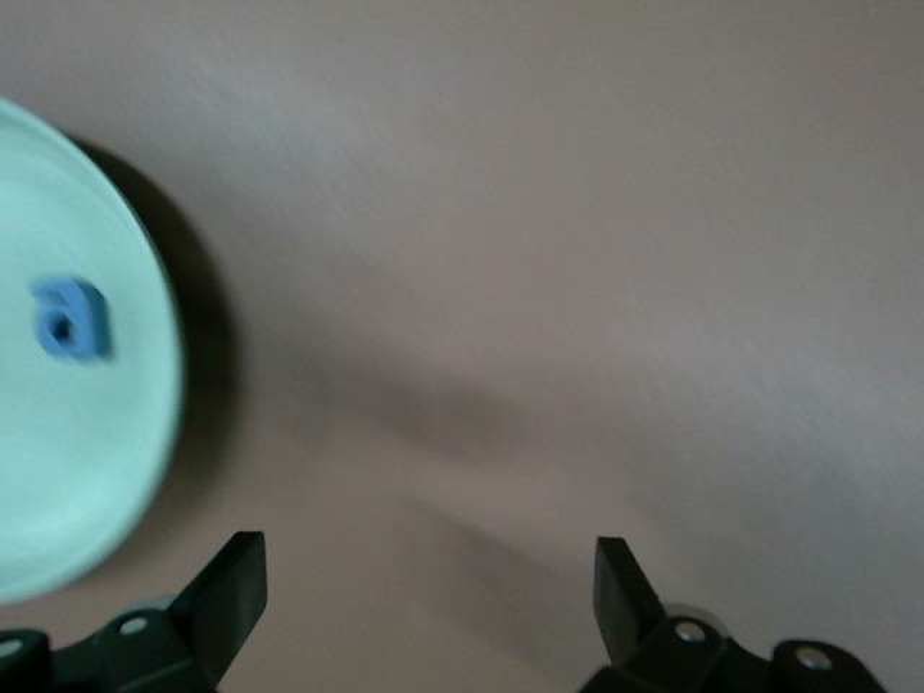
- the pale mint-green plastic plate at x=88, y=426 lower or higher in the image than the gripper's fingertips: higher
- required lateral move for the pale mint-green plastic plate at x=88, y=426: left
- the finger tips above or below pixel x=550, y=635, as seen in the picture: above
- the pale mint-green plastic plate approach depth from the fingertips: 7 centimetres
